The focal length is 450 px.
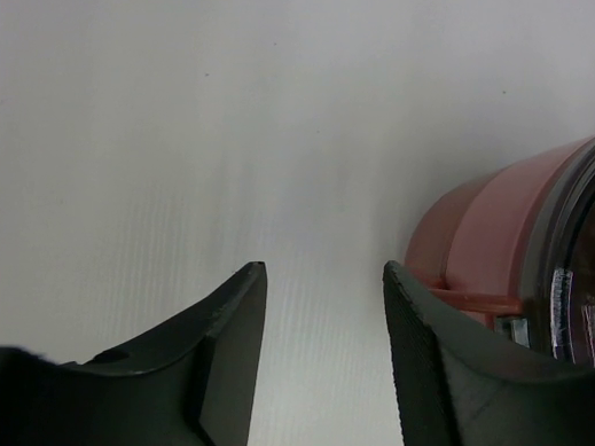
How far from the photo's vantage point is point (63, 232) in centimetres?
30.3

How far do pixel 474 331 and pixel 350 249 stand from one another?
0.733 feet

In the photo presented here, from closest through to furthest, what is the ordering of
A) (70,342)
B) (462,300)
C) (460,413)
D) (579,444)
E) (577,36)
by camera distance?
(579,444)
(460,413)
(462,300)
(70,342)
(577,36)

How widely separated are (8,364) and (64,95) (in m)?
0.316

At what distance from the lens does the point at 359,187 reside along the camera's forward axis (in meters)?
0.313

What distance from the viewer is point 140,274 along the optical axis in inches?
11.94

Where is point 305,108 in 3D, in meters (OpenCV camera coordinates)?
(0.006, -0.081, 0.314)

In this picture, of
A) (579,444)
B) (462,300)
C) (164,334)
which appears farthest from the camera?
(462,300)

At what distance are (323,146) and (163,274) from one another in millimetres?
140

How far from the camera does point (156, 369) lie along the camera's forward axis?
0.064m

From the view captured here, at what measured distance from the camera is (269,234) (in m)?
0.308

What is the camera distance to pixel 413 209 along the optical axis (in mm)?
314

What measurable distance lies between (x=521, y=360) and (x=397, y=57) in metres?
0.289

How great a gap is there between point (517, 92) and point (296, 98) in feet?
0.540

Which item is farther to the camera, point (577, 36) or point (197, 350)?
point (577, 36)

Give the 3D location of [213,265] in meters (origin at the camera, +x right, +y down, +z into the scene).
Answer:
(-0.056, 0.029, 0.306)

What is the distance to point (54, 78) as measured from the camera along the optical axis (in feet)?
1.008

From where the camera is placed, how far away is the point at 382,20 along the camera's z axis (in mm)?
320

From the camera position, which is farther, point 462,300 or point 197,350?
point 462,300

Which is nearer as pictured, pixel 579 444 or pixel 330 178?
pixel 579 444

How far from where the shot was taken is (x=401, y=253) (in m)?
0.312

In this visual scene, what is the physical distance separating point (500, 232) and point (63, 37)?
1.003ft

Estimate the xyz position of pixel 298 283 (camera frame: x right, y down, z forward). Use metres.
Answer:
(0.001, 0.041, 0.308)
